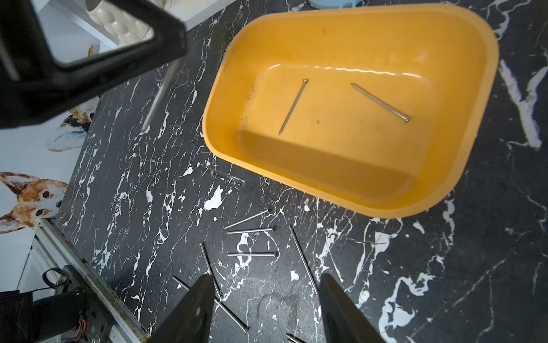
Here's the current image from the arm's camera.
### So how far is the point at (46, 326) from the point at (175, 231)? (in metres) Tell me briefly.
roughly 0.271 meters

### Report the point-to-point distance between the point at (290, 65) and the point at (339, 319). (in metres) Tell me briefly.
The distance is about 0.270 meters.

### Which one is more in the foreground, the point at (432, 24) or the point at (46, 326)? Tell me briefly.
It's the point at (432, 24).

